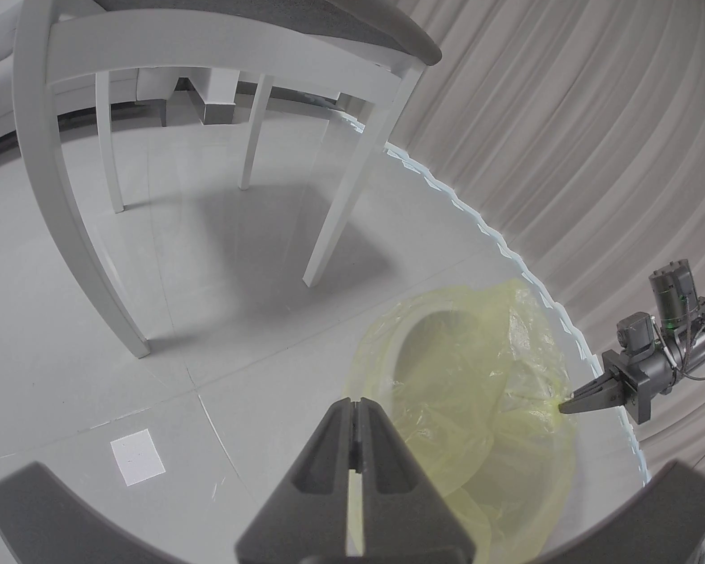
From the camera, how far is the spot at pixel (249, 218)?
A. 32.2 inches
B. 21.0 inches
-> B
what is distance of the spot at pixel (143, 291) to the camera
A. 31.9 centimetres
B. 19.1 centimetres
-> A
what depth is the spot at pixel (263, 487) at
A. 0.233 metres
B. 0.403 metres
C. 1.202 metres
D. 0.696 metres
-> A
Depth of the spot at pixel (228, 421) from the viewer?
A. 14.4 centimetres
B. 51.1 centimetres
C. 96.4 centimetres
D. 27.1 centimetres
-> D
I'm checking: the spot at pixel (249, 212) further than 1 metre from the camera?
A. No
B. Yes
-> A
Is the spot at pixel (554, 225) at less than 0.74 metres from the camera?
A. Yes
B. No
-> B
